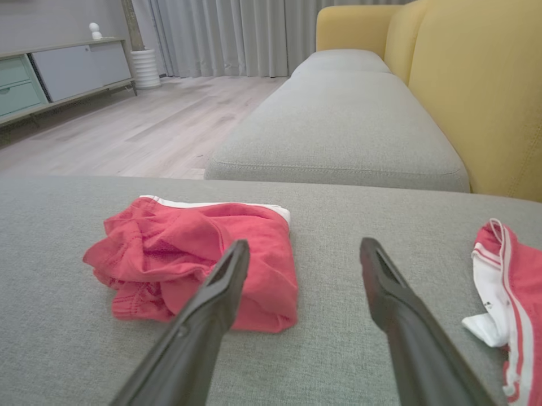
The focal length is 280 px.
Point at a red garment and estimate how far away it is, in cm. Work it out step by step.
Location: (155, 257)
Opposite edges: (85, 253), (295, 270)
Apparent span = sqrt((295 - 85)^2 + (270 - 253)^2) = 211 px
True span: about 16.2 cm
Distance = focal length * true span / apparent span = 280 * 16.2 / 211 = 21.5 cm
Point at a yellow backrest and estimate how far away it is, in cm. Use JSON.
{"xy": [534, 85], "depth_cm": 42.2}
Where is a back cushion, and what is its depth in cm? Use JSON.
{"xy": [398, 66], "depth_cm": 153.9}
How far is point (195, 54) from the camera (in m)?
3.417
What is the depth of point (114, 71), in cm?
245.9
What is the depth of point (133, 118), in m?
2.081
